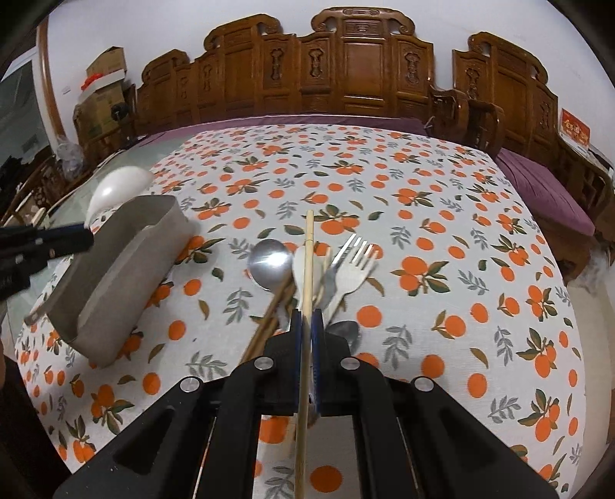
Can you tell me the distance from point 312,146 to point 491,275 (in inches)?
15.30

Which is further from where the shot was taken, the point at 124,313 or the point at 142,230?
the point at 142,230

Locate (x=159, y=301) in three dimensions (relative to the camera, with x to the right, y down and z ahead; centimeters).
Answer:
(-15.2, 4.4, 20.9)

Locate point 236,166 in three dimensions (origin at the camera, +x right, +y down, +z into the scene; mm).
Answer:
(-127, -170, 399)

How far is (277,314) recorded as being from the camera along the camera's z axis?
0.623 ft

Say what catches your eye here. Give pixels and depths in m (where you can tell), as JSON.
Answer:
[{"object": "metal spoon", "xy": [269, 263], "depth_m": 0.210}, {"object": "white fork", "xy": [356, 269], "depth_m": 0.217}, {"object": "purple cushion", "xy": [546, 184]}, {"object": "tray", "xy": [127, 276], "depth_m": 0.178}, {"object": "orange-patterned cloth", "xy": [442, 215], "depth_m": 0.267}, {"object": "pale wooden chopstick", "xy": [308, 253], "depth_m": 0.157}]

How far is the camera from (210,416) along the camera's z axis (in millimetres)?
63

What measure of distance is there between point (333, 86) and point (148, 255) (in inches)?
46.50

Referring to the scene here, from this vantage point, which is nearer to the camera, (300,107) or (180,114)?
(300,107)

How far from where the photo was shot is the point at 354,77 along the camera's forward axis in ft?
2.94

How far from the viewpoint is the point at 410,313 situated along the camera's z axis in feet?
0.60

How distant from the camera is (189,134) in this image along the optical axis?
3.588 ft

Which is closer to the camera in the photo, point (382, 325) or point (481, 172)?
point (382, 325)

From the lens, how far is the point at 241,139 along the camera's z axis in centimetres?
51.6

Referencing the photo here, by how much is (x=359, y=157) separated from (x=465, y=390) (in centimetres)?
38.3

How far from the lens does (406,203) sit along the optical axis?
28.8cm

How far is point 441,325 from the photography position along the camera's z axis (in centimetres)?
17.2

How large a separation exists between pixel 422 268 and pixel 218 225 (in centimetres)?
24.1
